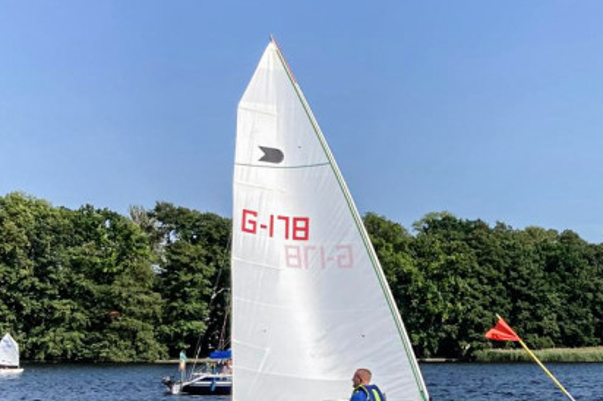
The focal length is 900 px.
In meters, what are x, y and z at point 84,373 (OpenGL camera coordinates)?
(-18.49, -15.25, -80.96)

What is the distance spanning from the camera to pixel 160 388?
60.8 meters

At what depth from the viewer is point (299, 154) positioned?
17.3m

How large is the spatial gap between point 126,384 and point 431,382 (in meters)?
21.5

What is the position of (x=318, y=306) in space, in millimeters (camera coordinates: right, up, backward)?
(344, -2045, -17215)

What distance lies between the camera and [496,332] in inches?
755

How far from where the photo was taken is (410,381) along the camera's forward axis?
17.4 metres

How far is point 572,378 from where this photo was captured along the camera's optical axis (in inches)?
2719

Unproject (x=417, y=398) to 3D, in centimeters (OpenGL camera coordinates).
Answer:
(228, -391, -1734)

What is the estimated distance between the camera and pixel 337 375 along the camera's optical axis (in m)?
17.3

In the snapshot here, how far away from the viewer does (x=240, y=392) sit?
668 inches

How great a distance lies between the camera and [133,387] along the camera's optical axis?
61.2 m

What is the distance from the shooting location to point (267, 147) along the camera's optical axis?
17104mm
